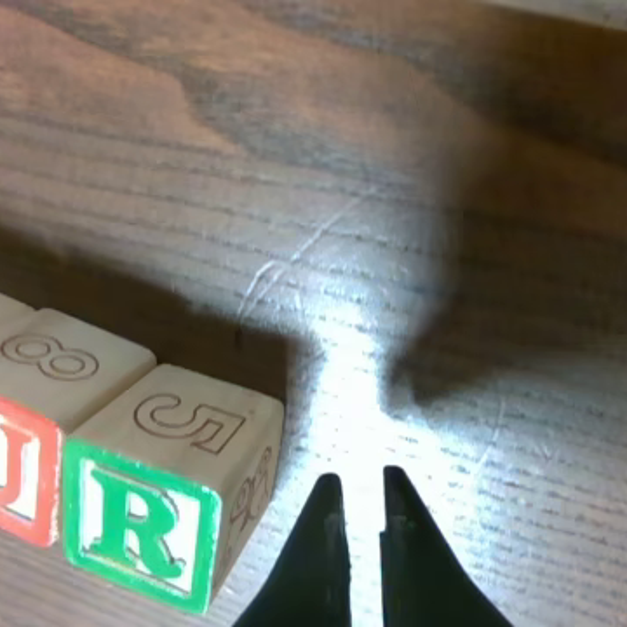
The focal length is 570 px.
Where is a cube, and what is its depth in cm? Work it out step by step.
Location: (171, 455)
Edge pixels: (123, 585), (206, 376)
Size in pixels = sqrt((206 - 123)**2 + (585 - 376)**2) = 225 px
Actual size ~ 4.1 cm
Depth = focal length * actual size / size in pixels = 570 * 4.1 / 225 = 10.4 cm
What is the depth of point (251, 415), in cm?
11.0
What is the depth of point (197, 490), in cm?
9.1
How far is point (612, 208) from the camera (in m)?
0.089
